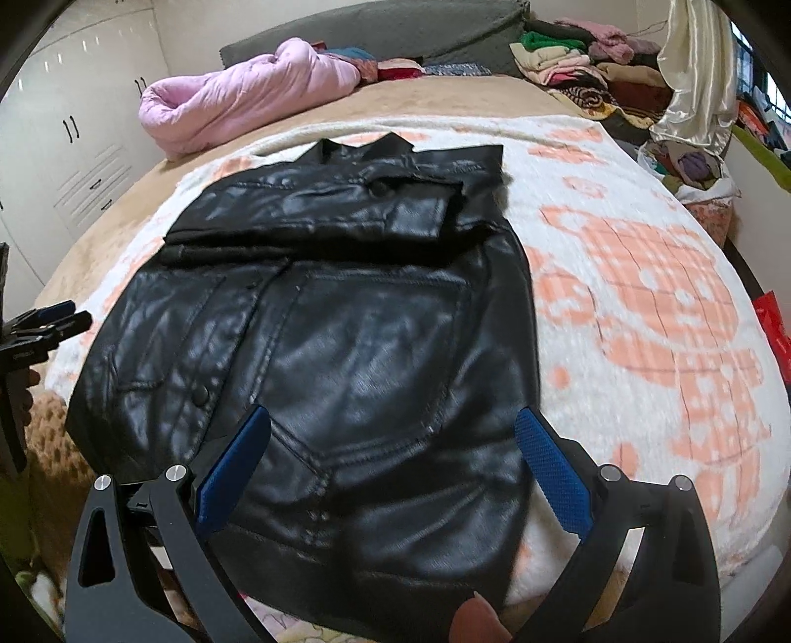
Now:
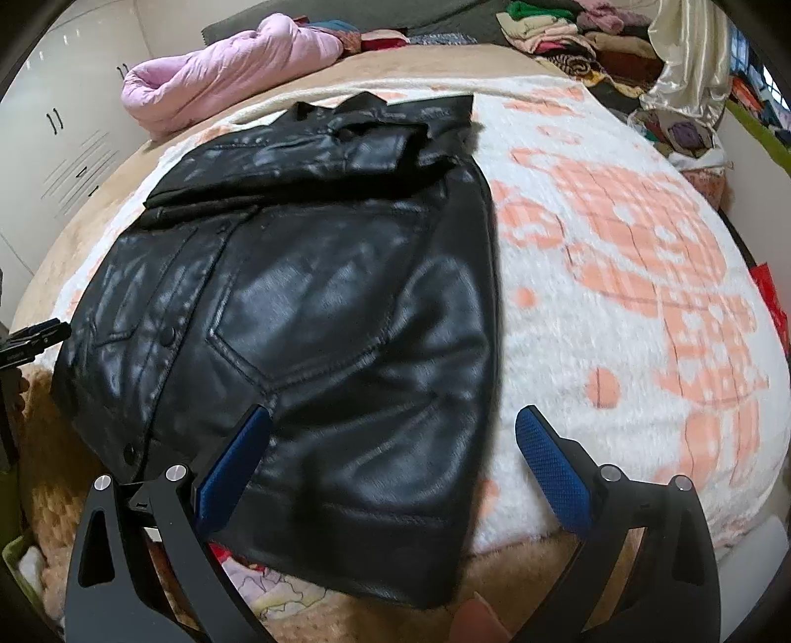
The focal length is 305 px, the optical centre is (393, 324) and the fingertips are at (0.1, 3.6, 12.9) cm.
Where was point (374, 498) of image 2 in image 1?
[429, 567]
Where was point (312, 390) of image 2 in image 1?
[365, 472]
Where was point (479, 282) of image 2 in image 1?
[524, 371]
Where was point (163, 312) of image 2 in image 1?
[194, 369]
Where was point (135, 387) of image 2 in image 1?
[166, 444]
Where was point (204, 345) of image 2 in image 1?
[243, 412]
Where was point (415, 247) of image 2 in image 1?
[459, 326]
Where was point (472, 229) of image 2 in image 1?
[517, 313]
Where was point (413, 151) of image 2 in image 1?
[451, 214]
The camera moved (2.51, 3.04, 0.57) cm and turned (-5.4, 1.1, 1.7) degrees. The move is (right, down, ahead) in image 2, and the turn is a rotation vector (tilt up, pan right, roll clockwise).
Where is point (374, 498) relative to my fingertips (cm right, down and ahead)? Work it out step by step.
In image 1: (429, 567)
Lens distortion: too large to triangulate
Depth by eye ≈ 11.5 cm
Right of the camera ≈ -0.8 cm
Down from the camera ≈ 7.5 cm
Offset = (right, down, depth) − fingertips = (-0.8, 7.5, 11.5) − (0.1, 3.6, 12.9) = (-0.9, 3.9, -1.4) cm
Between the fingers? no
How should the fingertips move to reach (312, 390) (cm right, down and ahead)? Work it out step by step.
In image 1: (365, 472)
Lens distortion: small
Corrected for the turn = (365, 472) rotated by (5.4, -1.1, -1.7) degrees = (364, 439)
Shift in x = 364 − 312 = 52 px
Pixels from centre = 364 − 393 = -29 px
Depth = (focal length × move right − pixels from centre × move ahead) ÷ shift = (305 × 2.51 − (-29) × 0.57) ÷ 52 = (765.55 − (-16.53)) ÷ 52 = 782.08 ÷ 52 = 15.0 cm
Right of the camera ≈ -4.1 cm
Down from the camera ≈ 3.4 cm
Offset = (right, down, depth) − fingertips = (-4.1, 3.4, 15.0) − (0.1, 3.6, 12.9) = (-4.2, -0.2, 2.1) cm
Between the fingers? no
